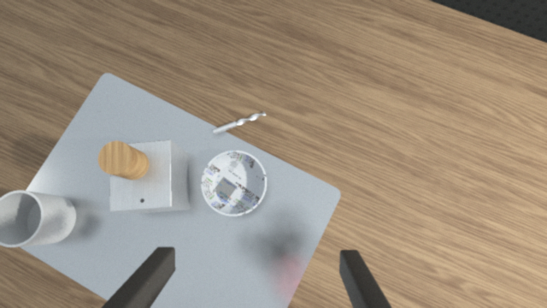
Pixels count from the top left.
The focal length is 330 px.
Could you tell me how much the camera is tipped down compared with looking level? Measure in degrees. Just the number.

78

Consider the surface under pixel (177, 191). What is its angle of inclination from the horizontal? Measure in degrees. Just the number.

90

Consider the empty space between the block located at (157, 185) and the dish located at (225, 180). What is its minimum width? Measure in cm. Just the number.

2.1

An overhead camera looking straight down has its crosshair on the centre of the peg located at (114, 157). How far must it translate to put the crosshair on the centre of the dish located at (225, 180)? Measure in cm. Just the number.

9.5

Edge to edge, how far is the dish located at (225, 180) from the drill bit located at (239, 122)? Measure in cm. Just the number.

3.5

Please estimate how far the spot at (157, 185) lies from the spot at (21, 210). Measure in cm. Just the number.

17.4

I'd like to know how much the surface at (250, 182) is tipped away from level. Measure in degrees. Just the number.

0

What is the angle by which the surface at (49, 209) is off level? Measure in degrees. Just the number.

89

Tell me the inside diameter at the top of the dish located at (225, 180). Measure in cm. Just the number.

6.7

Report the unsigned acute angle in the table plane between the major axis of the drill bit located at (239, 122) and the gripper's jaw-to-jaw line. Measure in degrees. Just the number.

21

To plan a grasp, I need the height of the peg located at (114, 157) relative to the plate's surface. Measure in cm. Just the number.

3.8

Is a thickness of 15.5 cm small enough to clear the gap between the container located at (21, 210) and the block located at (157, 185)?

No

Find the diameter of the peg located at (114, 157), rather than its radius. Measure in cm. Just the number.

3.0

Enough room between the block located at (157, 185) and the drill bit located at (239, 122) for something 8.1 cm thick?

No

